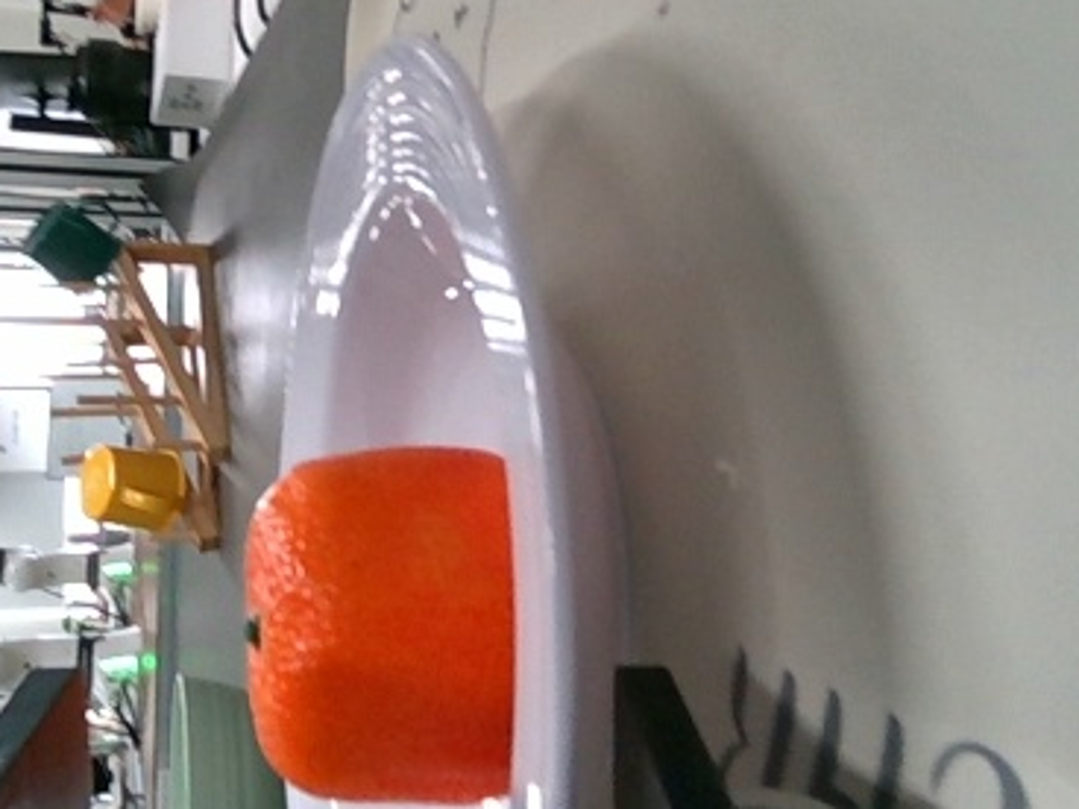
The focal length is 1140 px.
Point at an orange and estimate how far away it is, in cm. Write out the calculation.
Location: (385, 622)
Opposite edges: (381, 449), (381, 804)
Apparent size = 804 − 449 = 355 px
Real size ≈ 6.1 cm
Distance from the camera = focal length × real size ÷ apparent size = 1140 × 6.1 ÷ 355 = 19.6 cm
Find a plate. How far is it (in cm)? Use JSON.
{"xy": [423, 288], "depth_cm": 27.7}
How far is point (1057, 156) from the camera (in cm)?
10.7
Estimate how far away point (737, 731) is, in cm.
15.5
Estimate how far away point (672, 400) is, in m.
0.178
